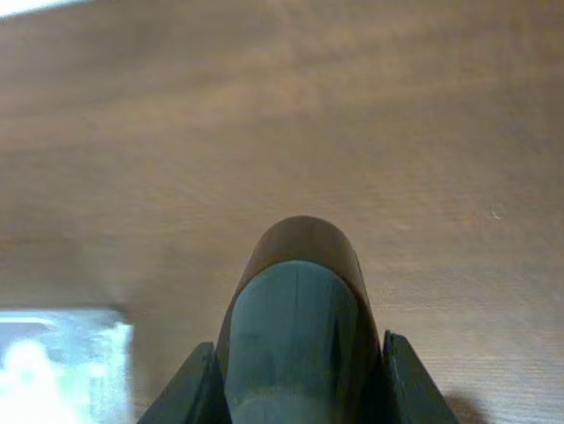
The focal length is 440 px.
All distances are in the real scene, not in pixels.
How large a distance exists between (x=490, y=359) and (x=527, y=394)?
35mm

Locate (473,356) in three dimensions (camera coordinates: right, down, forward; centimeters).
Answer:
(14.5, 11.0, 34.0)

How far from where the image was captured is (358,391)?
8.1 cm

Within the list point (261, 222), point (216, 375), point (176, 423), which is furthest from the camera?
point (261, 222)

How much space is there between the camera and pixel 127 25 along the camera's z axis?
426mm

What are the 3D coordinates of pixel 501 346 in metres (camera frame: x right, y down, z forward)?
(0.166, 0.101, 0.336)

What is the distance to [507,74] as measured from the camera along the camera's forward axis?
0.351m

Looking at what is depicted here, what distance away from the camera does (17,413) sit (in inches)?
16.38

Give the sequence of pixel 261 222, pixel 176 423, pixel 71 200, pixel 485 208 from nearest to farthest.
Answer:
pixel 176 423 → pixel 485 208 → pixel 261 222 → pixel 71 200

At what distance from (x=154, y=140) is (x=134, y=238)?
93 millimetres

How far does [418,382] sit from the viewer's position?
7.4cm

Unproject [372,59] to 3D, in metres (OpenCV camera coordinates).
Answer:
(0.076, -0.129, 0.374)

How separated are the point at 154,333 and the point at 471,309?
26.6cm

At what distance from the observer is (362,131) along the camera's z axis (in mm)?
371

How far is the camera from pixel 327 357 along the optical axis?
0.080 m

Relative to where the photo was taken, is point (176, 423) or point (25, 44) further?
point (25, 44)

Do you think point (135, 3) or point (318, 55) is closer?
point (318, 55)

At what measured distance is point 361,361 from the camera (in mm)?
84

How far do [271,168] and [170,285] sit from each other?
13.7cm

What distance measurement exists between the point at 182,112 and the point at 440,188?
235 millimetres

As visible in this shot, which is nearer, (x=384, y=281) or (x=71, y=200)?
(x=384, y=281)

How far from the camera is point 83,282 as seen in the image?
0.412 metres

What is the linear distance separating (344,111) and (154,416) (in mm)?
339
